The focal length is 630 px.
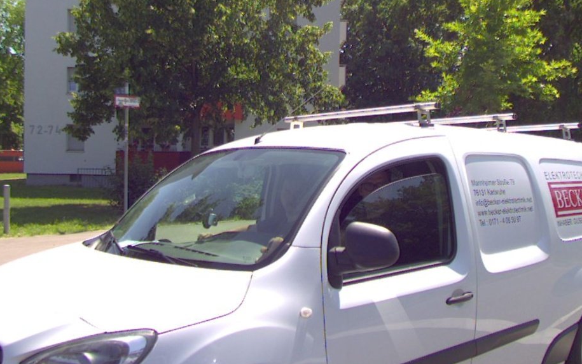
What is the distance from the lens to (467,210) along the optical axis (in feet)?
11.3

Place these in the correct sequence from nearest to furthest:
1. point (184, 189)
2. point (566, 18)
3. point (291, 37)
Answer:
1. point (184, 189)
2. point (291, 37)
3. point (566, 18)

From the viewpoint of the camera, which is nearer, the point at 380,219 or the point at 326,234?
the point at 380,219

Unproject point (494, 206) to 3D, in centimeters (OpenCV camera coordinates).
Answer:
(114, 13, 362)

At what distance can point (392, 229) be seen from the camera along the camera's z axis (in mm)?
3408

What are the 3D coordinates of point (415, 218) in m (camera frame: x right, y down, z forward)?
(0.70, 0.20, 3.63)

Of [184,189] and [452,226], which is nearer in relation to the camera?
[452,226]

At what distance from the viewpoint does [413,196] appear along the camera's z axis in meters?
3.79

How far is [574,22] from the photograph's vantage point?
83.3 ft

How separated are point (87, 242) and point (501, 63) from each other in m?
11.0

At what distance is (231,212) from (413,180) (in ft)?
3.99

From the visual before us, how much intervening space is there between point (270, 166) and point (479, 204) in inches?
46.4

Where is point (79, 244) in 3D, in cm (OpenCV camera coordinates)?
(-119, 34, 349)

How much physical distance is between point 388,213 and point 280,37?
13735 millimetres

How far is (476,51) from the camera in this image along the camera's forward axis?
43.7ft

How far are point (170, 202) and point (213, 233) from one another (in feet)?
1.32

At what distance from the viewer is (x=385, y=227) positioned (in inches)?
137

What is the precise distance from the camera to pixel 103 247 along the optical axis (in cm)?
369

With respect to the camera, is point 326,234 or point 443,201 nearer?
point 443,201

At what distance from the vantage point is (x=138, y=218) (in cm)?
376

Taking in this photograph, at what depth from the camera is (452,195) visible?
3477 mm

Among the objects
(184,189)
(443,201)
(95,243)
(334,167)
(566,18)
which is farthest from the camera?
(566,18)

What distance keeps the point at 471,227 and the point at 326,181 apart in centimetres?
94
